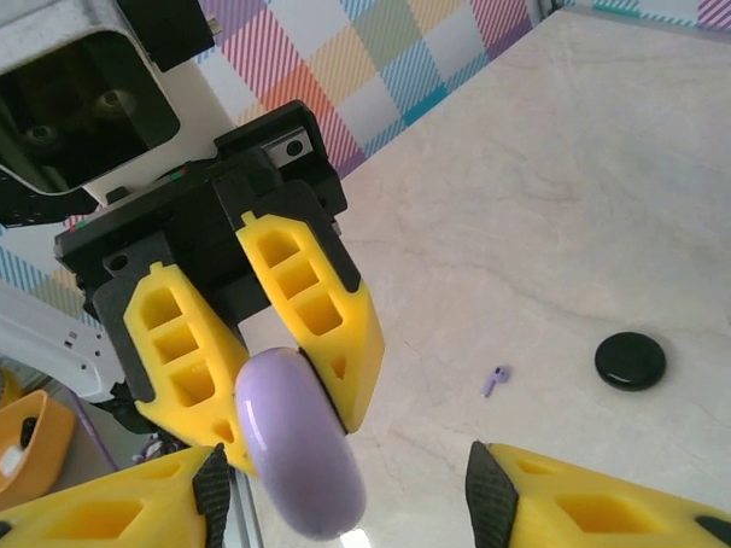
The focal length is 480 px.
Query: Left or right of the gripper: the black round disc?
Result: right
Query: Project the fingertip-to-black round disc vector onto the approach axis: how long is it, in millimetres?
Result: 240 millimetres
